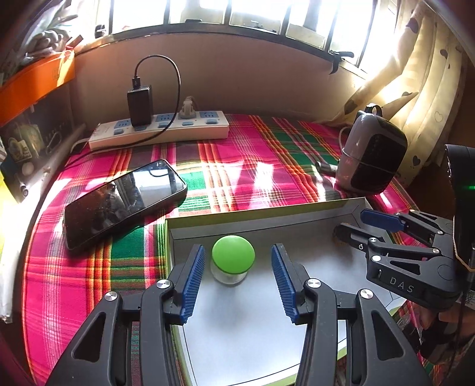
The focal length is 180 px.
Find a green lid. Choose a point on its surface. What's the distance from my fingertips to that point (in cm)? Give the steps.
Where the fingertips would meet: at (237, 249), depth ≈ 13.1 cm
Green lid: at (233, 254), depth ≈ 13.7 cm
Ahead = object depth − fingertip depth = 13.7 − 13.1 = 0.6 cm
Right of the fingertips ≈ -0.3 cm
Down from the fingertips ≈ 0.5 cm
Total distance = √(ahead² + right² + down²) = √(0.6² + (-0.3)² + 0.5²) = 0.8 cm
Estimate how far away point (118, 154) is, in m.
0.25
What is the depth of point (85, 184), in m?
0.19
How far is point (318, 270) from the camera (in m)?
0.17
